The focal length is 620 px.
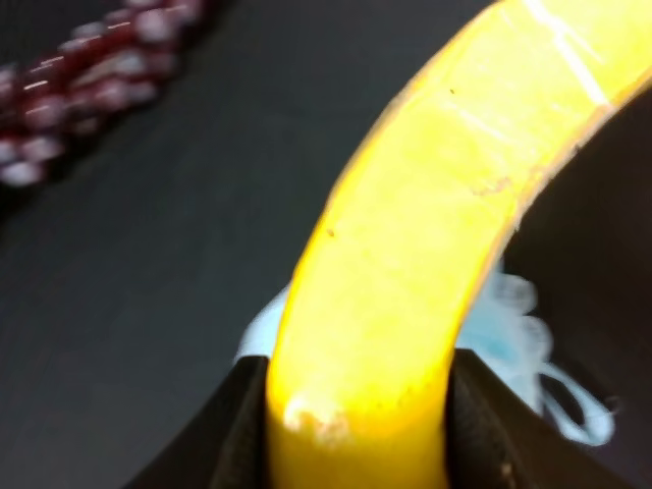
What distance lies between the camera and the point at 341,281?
0.090 metres

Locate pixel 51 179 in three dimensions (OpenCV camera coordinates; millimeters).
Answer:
(-156, -35, 358)

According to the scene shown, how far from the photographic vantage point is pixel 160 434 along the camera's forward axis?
0.347 m

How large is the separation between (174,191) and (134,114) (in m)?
0.051

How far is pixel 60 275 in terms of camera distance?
1.164ft

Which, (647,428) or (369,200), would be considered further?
(647,428)

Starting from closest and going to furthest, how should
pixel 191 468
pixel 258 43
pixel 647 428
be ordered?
pixel 191 468
pixel 647 428
pixel 258 43

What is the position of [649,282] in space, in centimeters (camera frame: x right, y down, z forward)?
(17.3, 2.2, 33.4)

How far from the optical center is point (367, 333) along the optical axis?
0.089m

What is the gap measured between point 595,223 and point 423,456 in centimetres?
28.5

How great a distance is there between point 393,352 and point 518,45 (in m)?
0.049

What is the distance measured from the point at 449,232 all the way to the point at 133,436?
1.004ft

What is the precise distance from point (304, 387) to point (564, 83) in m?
0.058

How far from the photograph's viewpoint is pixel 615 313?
13.04 inches

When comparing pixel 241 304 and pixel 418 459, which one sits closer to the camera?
pixel 418 459

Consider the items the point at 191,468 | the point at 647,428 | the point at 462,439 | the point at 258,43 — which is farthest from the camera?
the point at 258,43

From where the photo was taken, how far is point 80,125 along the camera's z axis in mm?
347

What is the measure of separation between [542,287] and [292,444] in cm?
27.4

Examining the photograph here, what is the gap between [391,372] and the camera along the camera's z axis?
0.088 m

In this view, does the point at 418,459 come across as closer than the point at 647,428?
Yes

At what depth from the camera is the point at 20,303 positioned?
354mm

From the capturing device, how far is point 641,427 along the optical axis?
322 millimetres

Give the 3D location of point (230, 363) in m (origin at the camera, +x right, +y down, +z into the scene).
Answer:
(-0.052, 0.068, 0.345)
